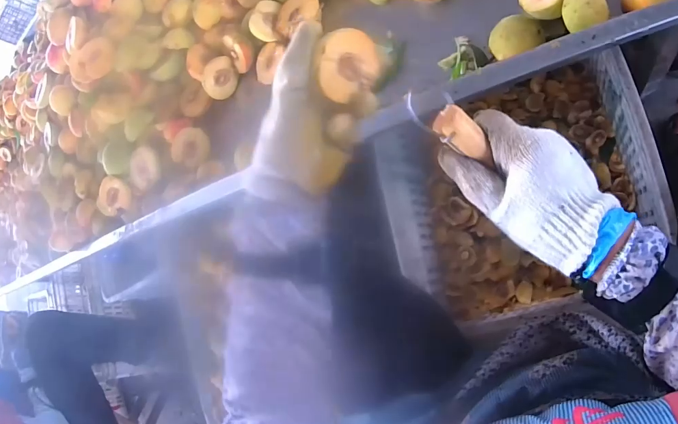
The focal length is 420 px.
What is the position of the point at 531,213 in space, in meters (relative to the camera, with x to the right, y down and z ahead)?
(0.123, 0.003, 0.251)

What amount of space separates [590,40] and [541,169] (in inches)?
5.66

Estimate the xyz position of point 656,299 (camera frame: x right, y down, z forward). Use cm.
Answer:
(20.1, 6.6, 21.2)

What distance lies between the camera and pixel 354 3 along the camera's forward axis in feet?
1.564

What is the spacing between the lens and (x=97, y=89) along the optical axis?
58.2 centimetres

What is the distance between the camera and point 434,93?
40.5 centimetres

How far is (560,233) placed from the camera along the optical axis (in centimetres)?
24.0

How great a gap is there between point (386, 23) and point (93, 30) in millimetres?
458

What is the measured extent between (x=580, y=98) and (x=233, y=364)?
63.5 cm

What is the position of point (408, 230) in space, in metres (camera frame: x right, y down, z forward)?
(0.092, 0.025, 0.558)

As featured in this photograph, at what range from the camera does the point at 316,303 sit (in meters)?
0.329

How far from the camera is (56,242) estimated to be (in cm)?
70.8

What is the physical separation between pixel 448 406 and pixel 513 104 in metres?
0.469

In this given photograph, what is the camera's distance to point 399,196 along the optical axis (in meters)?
0.553

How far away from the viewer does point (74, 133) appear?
24.71 inches

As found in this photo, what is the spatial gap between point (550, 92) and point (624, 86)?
0.653 ft

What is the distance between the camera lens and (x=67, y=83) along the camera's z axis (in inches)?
24.15
